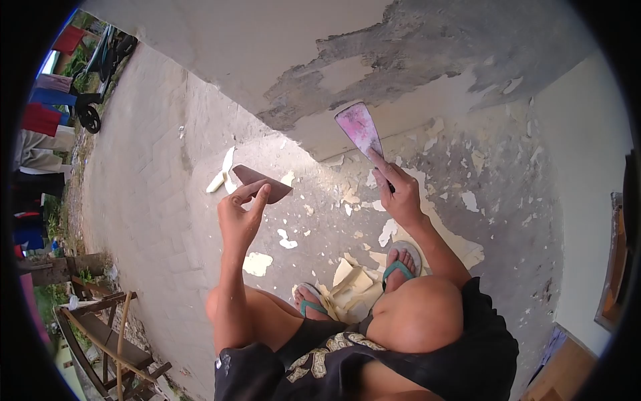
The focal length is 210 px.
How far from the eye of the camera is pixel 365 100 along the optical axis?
29.5 cm

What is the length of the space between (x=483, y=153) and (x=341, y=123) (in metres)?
0.495

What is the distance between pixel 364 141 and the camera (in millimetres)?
302

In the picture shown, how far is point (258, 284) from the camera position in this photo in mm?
683

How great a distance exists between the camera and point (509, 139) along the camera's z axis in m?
0.445

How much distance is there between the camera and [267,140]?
71.8cm

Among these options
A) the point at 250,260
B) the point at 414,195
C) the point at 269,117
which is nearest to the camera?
the point at 269,117

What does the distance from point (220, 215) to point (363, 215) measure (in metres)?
0.407

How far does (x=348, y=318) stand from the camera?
557mm

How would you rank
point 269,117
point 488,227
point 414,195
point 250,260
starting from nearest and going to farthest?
point 269,117
point 414,195
point 488,227
point 250,260

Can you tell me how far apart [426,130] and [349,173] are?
263 mm

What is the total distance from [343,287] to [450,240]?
35.1 centimetres

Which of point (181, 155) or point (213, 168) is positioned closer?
point (213, 168)

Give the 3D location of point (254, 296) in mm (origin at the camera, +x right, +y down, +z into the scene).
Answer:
(-141, 187, 356)

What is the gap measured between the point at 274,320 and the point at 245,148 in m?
0.634

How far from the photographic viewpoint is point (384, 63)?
0.663ft

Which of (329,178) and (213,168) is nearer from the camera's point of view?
(329,178)

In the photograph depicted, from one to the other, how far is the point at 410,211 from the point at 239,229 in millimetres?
265

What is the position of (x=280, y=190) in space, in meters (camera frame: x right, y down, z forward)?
(-0.087, -0.021, 0.385)

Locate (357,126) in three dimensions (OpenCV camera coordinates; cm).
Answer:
(4.6, -11.1, 28.7)

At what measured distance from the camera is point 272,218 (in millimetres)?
663

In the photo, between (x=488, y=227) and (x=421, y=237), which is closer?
(x=421, y=237)

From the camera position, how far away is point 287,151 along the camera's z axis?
669 millimetres
